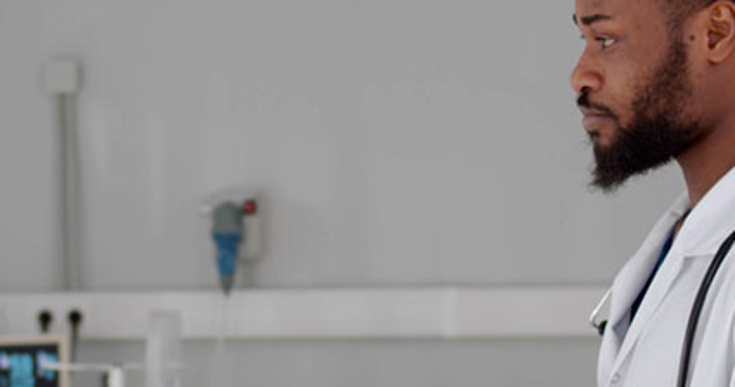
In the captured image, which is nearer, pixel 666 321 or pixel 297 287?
pixel 666 321

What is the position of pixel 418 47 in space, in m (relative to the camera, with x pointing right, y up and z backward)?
(0.11, 0.33, -3.66)

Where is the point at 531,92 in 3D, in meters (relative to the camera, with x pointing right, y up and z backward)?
(0.36, 0.22, -3.64)

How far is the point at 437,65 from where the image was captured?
12.0ft

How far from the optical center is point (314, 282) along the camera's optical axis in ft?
11.9

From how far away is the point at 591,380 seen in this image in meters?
3.59

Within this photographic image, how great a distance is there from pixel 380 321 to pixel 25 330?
80 centimetres

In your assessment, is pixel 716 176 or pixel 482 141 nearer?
pixel 716 176

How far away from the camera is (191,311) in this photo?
3.58 meters

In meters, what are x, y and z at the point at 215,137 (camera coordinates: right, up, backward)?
(-0.35, 0.13, -3.66)

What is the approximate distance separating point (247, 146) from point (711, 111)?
2354 mm

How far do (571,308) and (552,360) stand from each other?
5.0 inches

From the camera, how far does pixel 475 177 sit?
11.9 feet

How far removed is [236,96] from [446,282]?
0.63 m

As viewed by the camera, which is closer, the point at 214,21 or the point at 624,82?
the point at 624,82

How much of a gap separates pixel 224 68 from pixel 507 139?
2.16ft

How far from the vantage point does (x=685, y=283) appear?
1.33 m

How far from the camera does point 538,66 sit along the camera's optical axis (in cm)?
364

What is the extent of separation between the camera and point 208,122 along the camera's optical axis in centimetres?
366

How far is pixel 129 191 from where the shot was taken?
3.65m

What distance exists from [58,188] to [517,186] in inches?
41.0
